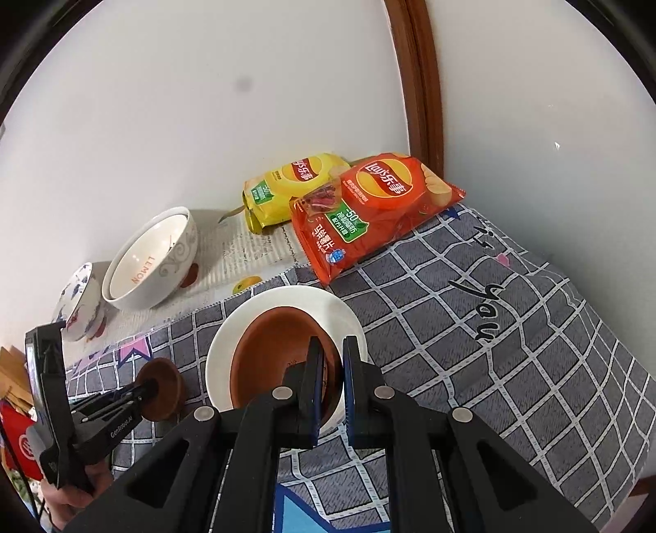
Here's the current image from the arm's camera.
(1) What's the depth to the spot at pixel (x=224, y=191) (inches)? Roughly is fine. Reply in plain English.
Solution: It's roughly 16 inches from the lens.
(2) From where this photo was taken, how far away is the spot at pixel (x=216, y=84) (inches)? Roughly is fine. Reply in plain English.
Solution: The spot at pixel (x=216, y=84) sits about 11 inches away.
(3) Estimate the distance from the camera to the spot at pixel (x=172, y=421). Give it in inches. Roughly is fine. Reply in plain English.
Solution: 8 inches, roughly.
